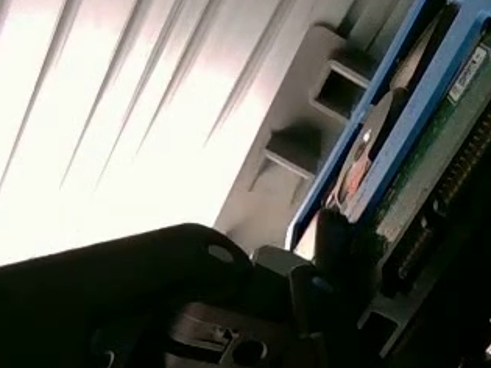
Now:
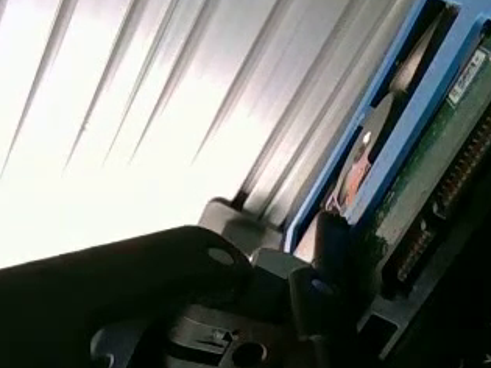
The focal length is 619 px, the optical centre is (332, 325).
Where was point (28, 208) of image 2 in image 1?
[100, 38]
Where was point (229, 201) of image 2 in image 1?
[335, 27]
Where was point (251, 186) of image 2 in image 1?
[361, 7]
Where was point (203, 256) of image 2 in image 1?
on the gripper
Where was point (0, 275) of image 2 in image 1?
on the gripper
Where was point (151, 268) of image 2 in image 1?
on the gripper
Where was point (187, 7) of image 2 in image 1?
out of view
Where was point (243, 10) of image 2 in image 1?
out of view
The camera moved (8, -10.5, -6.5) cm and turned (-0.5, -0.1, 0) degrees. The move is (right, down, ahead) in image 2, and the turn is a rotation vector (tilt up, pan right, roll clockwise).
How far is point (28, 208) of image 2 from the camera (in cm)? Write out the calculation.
Same point in image 1: (100, 38)
Lens distortion: small
With the camera's turn undone = (100, 38) rotated by (0.5, 0.1, 0) degrees = (100, 32)
Parallax in y = 32 - 208 = -176 px
Pixels from centre = 32 - 325 = -293 px
Depth = (focal length * move down - pixels from centre * move ahead) / parallax = (619 * (-10.5) - (-293) * (-6.5)) / (-176) = (-6499.5 - 1904.5) / (-176) = -8404 / (-176) = 47.8 cm
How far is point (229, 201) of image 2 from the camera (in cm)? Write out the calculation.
Same point in image 1: (335, 27)
Lens distortion: small
With the camera's turn undone = (335, 27) rotated by (0.5, 0.1, 0) degrees = (336, 20)
Parallax in y = 20 - 201 = -181 px
Pixels from centre = 20 - 325 = -305 px
Depth = (focal length * move down - pixels from centre * move ahead) / parallax = (619 * (-10.5) - (-305) * (-6.5)) / (-181) = (-6499.5 - 1982.5) / (-181) = -8482 / (-181) = 46.9 cm
